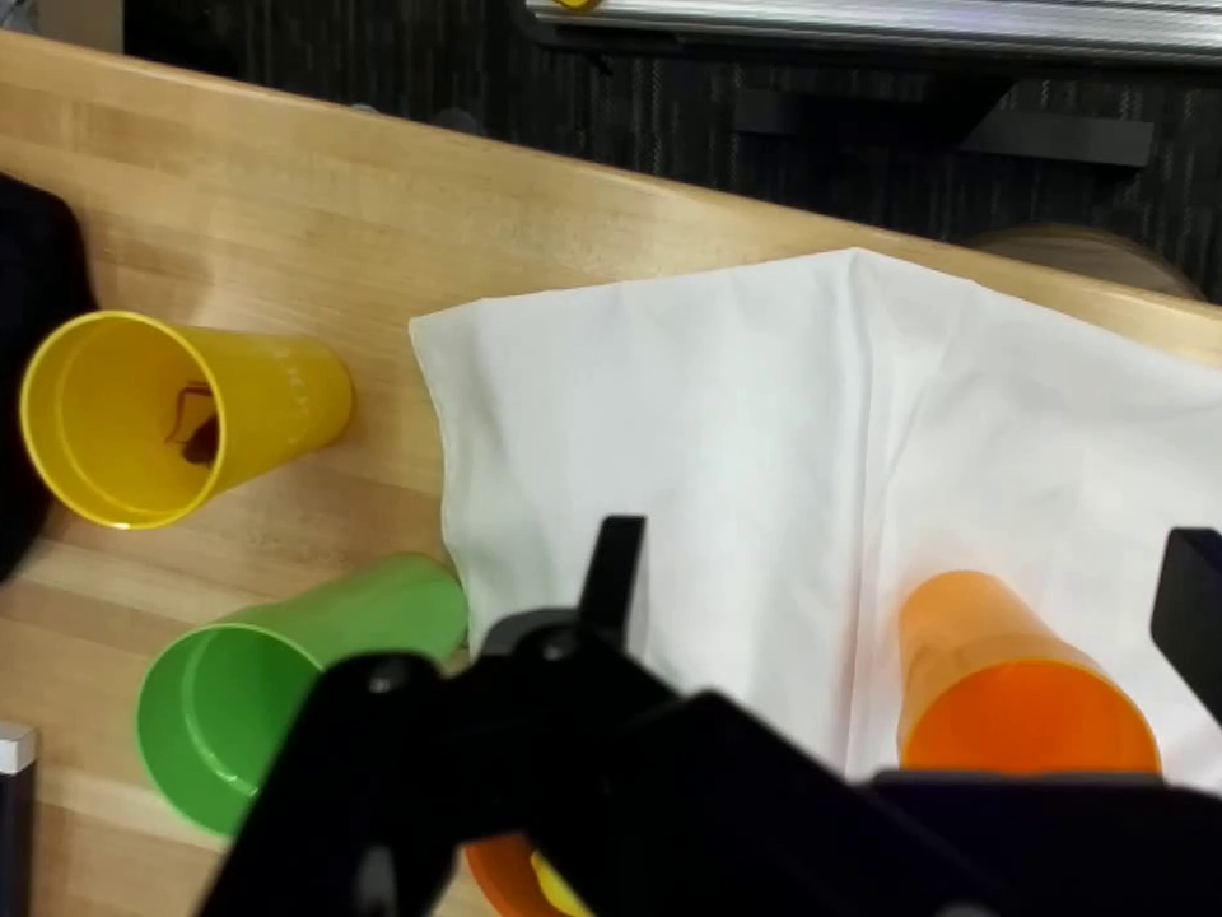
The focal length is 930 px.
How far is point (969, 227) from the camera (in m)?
1.47
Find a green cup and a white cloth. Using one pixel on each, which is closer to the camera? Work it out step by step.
Green cup: pixel (229, 679), depth ~ 40.5 cm
White cloth: pixel (868, 428), depth ~ 45.1 cm
Comparison: 40.5 < 45.1
Closer to the camera: green cup
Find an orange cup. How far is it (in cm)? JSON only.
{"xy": [1016, 708], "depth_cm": 31.6}
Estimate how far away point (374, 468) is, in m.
0.50
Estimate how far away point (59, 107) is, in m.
0.48
